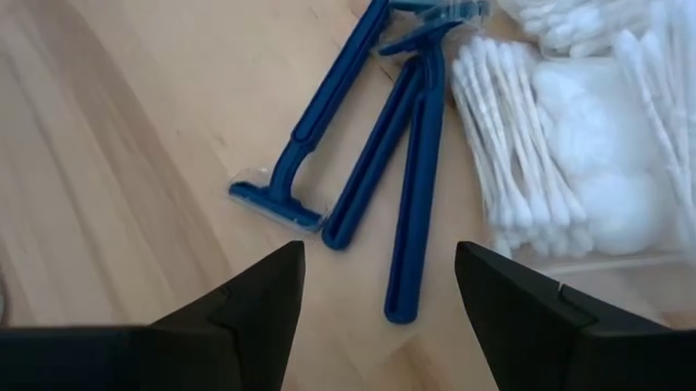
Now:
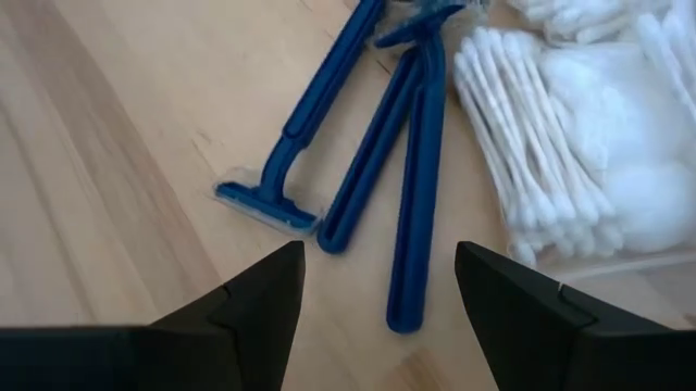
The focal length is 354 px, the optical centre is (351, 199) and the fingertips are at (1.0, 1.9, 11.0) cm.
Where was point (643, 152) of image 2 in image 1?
[614, 162]
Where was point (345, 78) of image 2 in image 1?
[351, 84]
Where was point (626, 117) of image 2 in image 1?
[603, 129]
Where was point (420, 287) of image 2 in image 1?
[416, 282]
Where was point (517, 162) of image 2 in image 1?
[500, 166]
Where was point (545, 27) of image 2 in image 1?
[539, 41]
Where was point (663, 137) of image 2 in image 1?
[634, 148]
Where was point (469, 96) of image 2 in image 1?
[463, 100]
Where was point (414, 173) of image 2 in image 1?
[413, 176]
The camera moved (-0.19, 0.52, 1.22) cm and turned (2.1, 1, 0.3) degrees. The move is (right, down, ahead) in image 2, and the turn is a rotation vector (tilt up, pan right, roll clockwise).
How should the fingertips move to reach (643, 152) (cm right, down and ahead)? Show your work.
Same point in image 1: (614, 162)
Lens distortion: small
Corrected for the turn = (614, 162) rotated by (-2.1, -1, -0.3) degrees = (604, 174)
Shift in x = 604 - 643 = -39 px
Pixels from centre = 604 - 351 = 253 px
Depth = (focal length * move right - pixels from centre * move ahead) / shift = (354 * (-0.19) - 253 * 1.22) / (-39) = (-67.26 - 308.66) / (-39) = -375.92 / (-39) = 9.6 cm
Right of the camera = (x - centre x) * depth / focal length = (643 - 351) * 9.6 / 354 = 7.9 cm
Down from the camera = (y - centre y) * depth / focal length = (152 - 199) * 9.6 / 354 = -1.3 cm
Offset = (right, down, depth) - fingertips = (7.9, -1.3, 9.6) - (1.0, 1.9, 11.0) = (6.9, -3.2, -1.4) cm
Between the fingers? no
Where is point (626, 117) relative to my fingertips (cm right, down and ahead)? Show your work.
Same point in image 1: (603, 129)
Lens distortion: small
Corrected for the turn = (603, 129) rotated by (-2.1, -1, -0.3) degrees = (592, 142)
Shift in x = 592 - 626 = -34 px
Pixels from centre = 592 - 351 = 241 px
Depth = (focal length * move right - pixels from centre * move ahead) / shift = (354 * (-0.19) - 241 * 1.22) / (-34) = (-67.26 - 294.02) / (-34) = -361.28 / (-34) = 10.6 cm
Right of the camera ≈ 8.4 cm
Down from the camera ≈ -2.5 cm
Offset = (right, down, depth) - fingertips = (8.4, -2.5, 10.6) - (1.0, 1.9, 11.0) = (7.4, -4.4, -0.4) cm
Between the fingers? no
